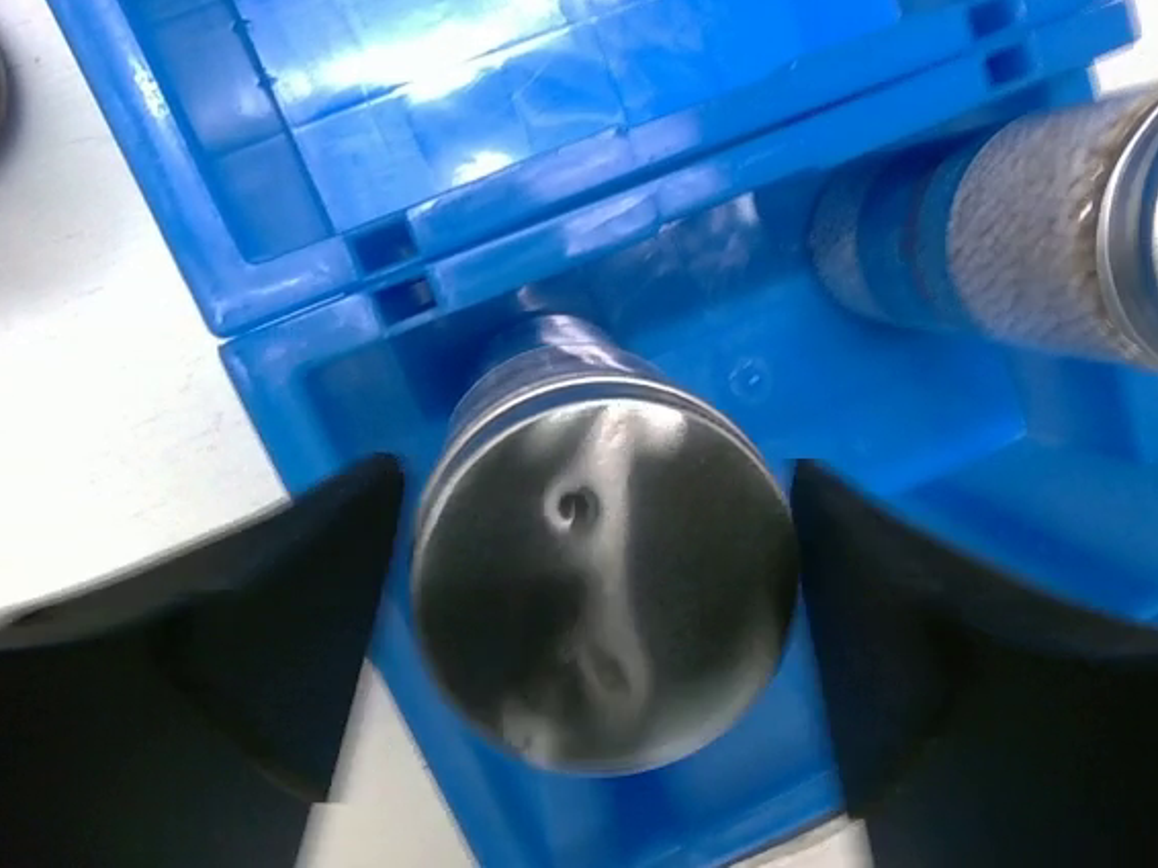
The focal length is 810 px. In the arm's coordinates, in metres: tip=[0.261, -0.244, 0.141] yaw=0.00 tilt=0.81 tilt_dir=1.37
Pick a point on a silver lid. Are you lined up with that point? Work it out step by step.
Silver lid: pixel (604, 570)
Spot straight below the gripper: (589, 474)
Error right in the image ≈ -0.004 m
Error up in the image ≈ -0.006 m
Image right, in the arm's axes = (cos(yaw), sin(yaw)) = (cos(0.00), sin(0.00)) = (1.000, 0.000)
Image up, in the arm's axes = (-sin(yaw), cos(yaw)) = (0.000, 1.000)
Move = error right × image right + error up × image up = -0.004 × (1.000, 0.000) + (-0.006) × (0.000, 1.000) = (-0.004, -0.006) m
New position = tip + move = (0.261, -0.244) + (-0.004, -0.006) = (0.257, -0.250) m
Length of the move = √((-0.004)² + (-0.006)²) = 0.007 m
Lined up (within 0.02 m)? 0.007 < 0.02, so yes
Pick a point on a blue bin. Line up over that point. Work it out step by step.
Blue bin: pixel (418, 115)
Spot straight below the gripper: (589, 474)
Error right in the image ≈ -0.035 m
Error up in the image ≈ 0.091 m
Image right, in the arm's axes = (cos(yaw), sin(yaw)) = (cos(0.00), sin(0.00)) = (1.000, 0.000)
Image up, in the arm's axes = (-sin(yaw), cos(yaw)) = (0.000, 1.000)
Move = error right × image right + error up × image up = -0.035 × (1.000, 0.000) + 0.091 × (0.000, 1.000) = (-0.035, 0.091) m
New position = tip + move = (0.261, -0.244) + (-0.035, 0.091) = (0.226, -0.153) m
Length of the move = √((-0.035)² + 0.091²) = 0.097 m
Lined up before the move (within 0.02 m)? 0.097 ≥ 0.02, so no
